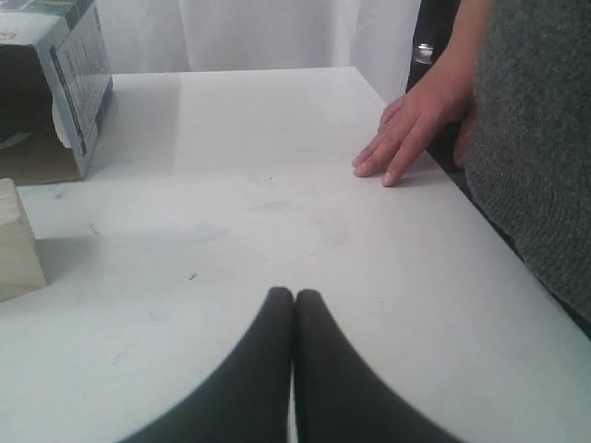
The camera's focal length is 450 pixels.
Operator: Can you tell how far the point at <19, 231> is from the camera (meters)?
Robot: about 0.305 metres
Operator: I want to know how far the point at <19, 231> is from the point at <567, 389>. Measure in meters.
Robot: about 0.362 metres
Operator: What distance separates the point at <241, 356> from the camera (meters)?
Robot: about 0.082 metres
Operator: Quick one: depth of the point at <461, 60> (meters)?
Robot: about 0.431 metres
Operator: What's the distance to the point at <390, 142> from the camera position (meters)?
Robot: about 0.451 metres
